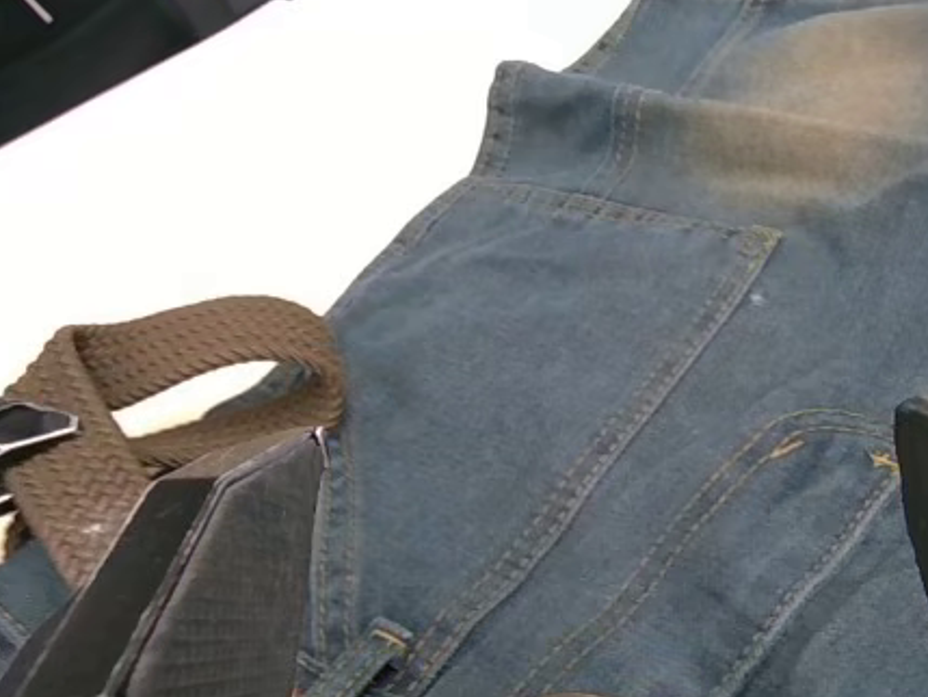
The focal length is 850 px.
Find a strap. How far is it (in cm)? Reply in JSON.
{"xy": [78, 490], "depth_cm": 22.5}
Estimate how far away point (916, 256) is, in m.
0.284
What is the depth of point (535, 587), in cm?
22.9
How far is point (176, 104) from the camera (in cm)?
56.8
